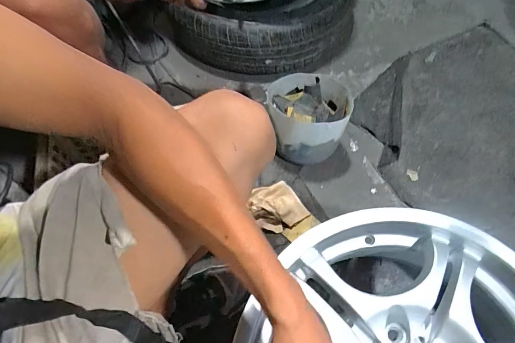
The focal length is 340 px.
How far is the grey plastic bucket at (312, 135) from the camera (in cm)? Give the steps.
Edges: (308, 73), (308, 165)
Actual size ≈ 20.4 cm
Size in pixels = 165 − 73 = 92 px
Depth = focal length × actual size / size in pixels = 340 × 20.4 / 92 = 75.4 cm
